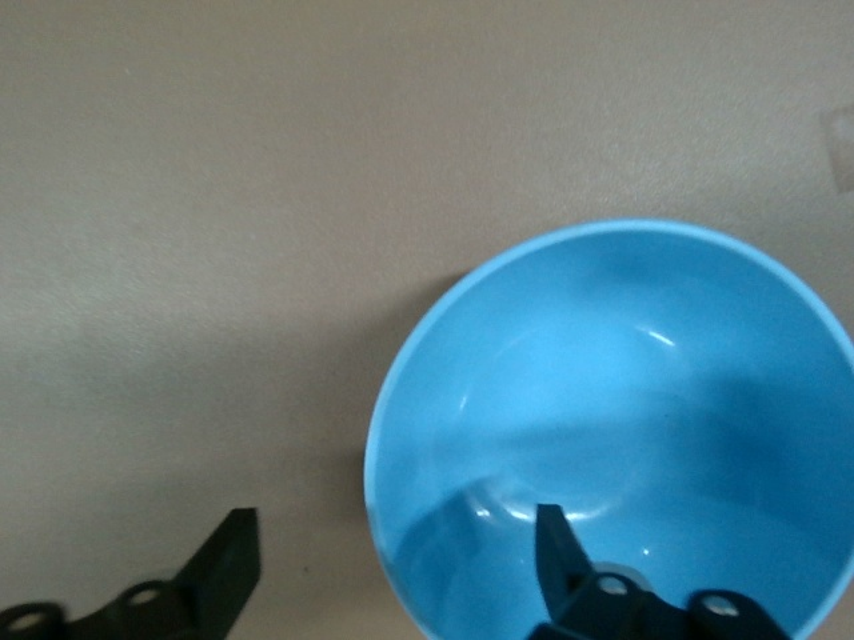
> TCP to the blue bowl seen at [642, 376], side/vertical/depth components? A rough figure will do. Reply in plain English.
Roughly 8 cm to the right, 4 cm up and 2 cm forward.
